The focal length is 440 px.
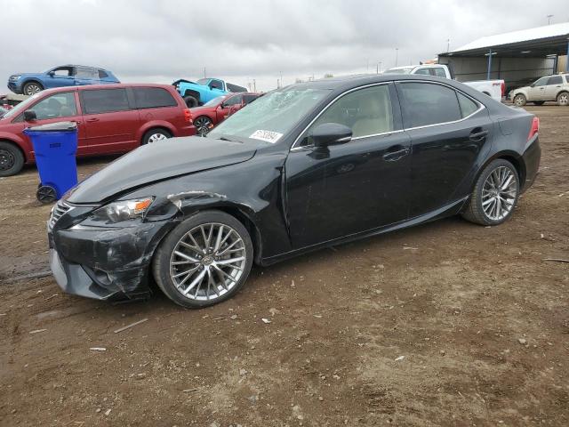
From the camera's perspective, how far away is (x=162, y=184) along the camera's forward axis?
2.99 m

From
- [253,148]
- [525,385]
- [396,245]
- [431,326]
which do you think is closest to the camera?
[525,385]

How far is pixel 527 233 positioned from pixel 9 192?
756 cm

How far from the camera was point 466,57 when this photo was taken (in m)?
36.0

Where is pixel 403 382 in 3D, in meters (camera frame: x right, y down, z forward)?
(0.62, 0.89, 2.32)

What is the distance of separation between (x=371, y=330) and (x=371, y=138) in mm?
1641

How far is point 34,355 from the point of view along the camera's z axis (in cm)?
269

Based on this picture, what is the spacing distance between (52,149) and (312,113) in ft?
14.3

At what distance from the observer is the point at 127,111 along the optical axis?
9344 mm

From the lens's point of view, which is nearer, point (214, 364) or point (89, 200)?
point (214, 364)

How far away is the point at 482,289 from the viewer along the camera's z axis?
3.26 m

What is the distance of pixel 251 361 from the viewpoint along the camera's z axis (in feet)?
8.36

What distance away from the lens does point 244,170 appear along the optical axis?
3.20 meters

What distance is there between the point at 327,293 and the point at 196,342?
1053 millimetres

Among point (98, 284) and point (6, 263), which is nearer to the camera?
point (98, 284)

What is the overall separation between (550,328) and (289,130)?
2.24m

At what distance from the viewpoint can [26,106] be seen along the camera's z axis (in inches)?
346

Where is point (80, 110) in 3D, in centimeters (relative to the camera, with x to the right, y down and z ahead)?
(-414, -208, 894)

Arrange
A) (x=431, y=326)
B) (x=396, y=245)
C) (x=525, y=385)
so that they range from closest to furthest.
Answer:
1. (x=525, y=385)
2. (x=431, y=326)
3. (x=396, y=245)

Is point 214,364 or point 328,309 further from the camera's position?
point 328,309

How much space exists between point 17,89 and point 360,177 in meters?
18.6

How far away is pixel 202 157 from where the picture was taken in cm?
327

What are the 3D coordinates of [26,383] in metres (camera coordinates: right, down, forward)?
(-1.42, 0.94, 2.42)
